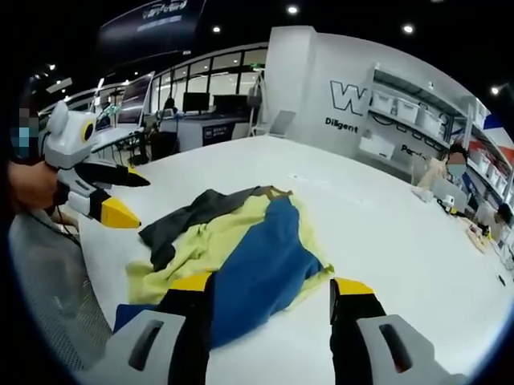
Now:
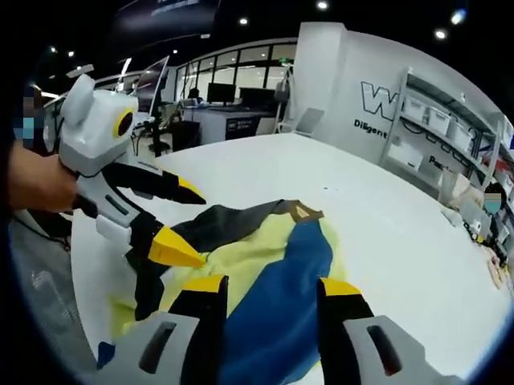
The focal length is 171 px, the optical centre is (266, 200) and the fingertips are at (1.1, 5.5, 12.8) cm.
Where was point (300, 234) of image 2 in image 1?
[275, 207]
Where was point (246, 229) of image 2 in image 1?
[233, 206]
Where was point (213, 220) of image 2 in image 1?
[207, 200]
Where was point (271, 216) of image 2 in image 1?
[251, 197]
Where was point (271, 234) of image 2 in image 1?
[252, 208]
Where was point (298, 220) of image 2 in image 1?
[272, 199]
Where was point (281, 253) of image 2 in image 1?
[261, 221]
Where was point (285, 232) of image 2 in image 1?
[263, 206]
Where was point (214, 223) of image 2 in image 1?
[209, 201]
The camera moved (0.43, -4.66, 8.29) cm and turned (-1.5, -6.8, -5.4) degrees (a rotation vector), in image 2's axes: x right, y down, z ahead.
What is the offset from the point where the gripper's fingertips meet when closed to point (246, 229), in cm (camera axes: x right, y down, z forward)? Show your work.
Same point in image 1: (233, 206)
Lens distortion: small
Corrected for the turn = (233, 206) rotated by (1.5, 6.8, 5.4) degrees = (253, 199)
Shift in y = 199 - 229 = -30 px
Pixels from centre = 199 - 200 = -1 px
Depth = (focal length * move down - pixels from centre * move ahead) / shift = (171 * (-4.66) - (-1) * 8.29) / (-30) = (-796.86 - (-8.29)) / (-30) = -788.57 / (-30) = 26.3 cm
Right of the camera = (x - centre x) * depth / focal length = (246 - 266) * 26.3 / 171 = -3.1 cm
Down from the camera = (y - centre y) * depth / focal length = (229 - 200) * 26.3 / 171 = 4.5 cm
From the fingertips = (right, down, depth) - fingertips = (-3.1, 4.5, 26.3) - (1.1, 5.5, 12.8) = (-4.2, -1.0, 13.5) cm
Between the fingers? no
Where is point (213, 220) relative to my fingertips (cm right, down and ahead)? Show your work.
Same point in image 1: (207, 200)
Lens distortion: small
Corrected for the turn = (207, 200) rotated by (1.5, 6.8, 5.4) degrees = (229, 191)
Shift in y = 191 - 220 = -29 px
Pixels from centre = 191 - 200 = -9 px
Depth = (focal length * move down - pixels from centre * move ahead) / shift = (171 * (-4.66) - (-9) * 8.29) / (-29) = (-796.86 - (-74.61)) / (-29) = -722.25 / (-29) = 24.9 cm
Right of the camera: about -8.0 cm
Down from the camera: about 3.1 cm
From the fingertips = (right, down, depth) - fingertips = (-8.0, 3.1, 24.9) - (1.1, 5.5, 12.8) = (-9.1, -2.4, 12.1) cm
Between the fingers? no
